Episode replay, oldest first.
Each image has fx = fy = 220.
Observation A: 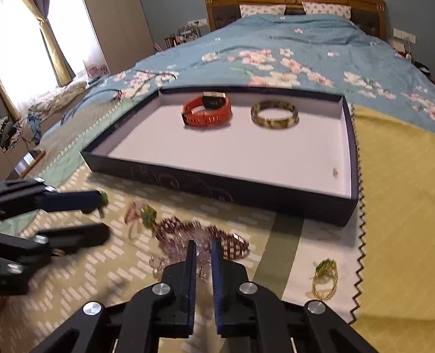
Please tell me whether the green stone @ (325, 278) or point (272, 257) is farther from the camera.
Point (272, 257).
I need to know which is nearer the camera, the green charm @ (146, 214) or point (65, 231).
Point (65, 231).
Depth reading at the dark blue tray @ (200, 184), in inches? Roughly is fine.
Approx. 7 inches.
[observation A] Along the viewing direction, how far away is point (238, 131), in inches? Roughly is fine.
Approx. 10 inches.
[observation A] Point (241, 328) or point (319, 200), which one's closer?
Point (241, 328).
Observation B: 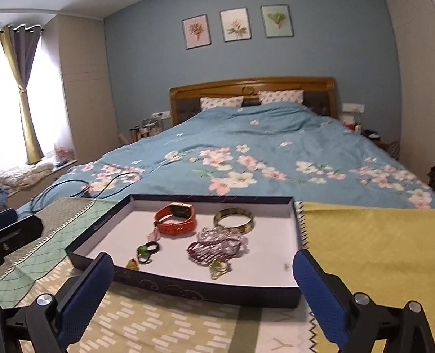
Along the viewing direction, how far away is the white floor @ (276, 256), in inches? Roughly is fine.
Approx. 10 inches.
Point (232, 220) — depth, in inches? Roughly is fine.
Approx. 13 inches.
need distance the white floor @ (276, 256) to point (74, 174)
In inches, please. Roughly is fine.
Approx. 44 inches.
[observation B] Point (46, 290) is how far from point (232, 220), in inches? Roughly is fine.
Approx. 12 inches.
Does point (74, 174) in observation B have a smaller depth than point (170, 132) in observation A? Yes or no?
No.
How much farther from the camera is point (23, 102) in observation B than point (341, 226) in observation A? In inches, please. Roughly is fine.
60 inches.
